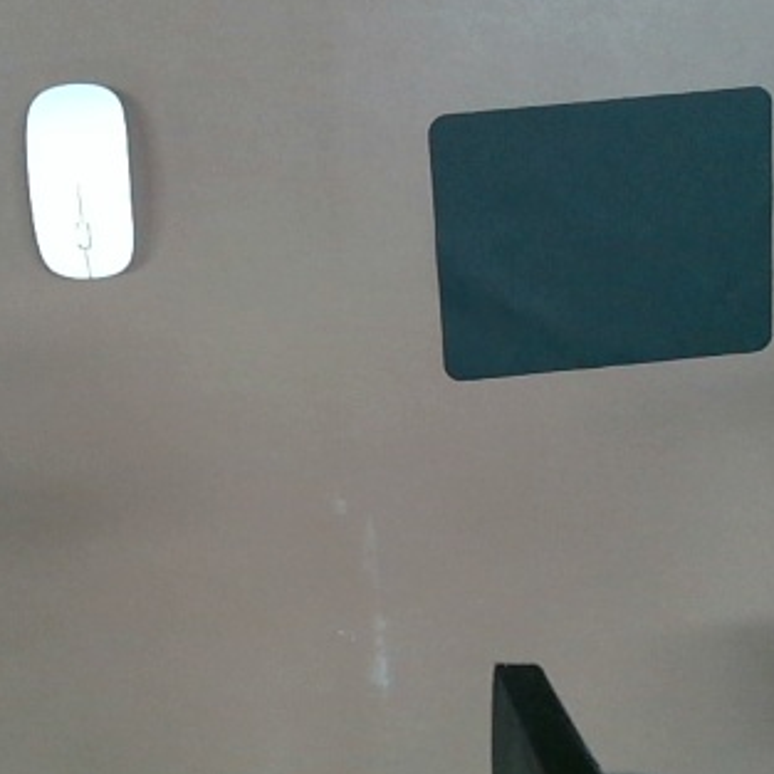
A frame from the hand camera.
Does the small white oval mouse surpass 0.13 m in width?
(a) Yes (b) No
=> (b) No
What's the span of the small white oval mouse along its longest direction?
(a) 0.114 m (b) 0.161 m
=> (a) 0.114 m
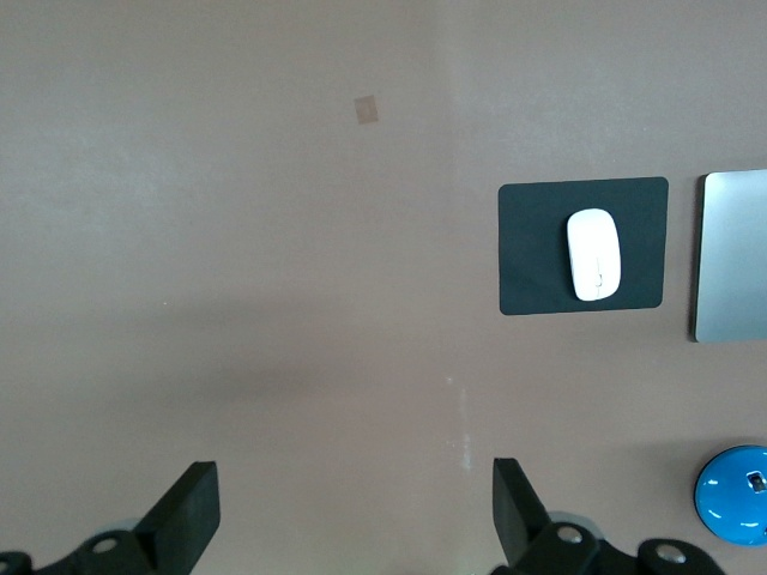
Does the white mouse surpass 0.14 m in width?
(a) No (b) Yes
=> (a) No
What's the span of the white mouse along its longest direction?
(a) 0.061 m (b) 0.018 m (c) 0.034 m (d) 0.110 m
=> (d) 0.110 m
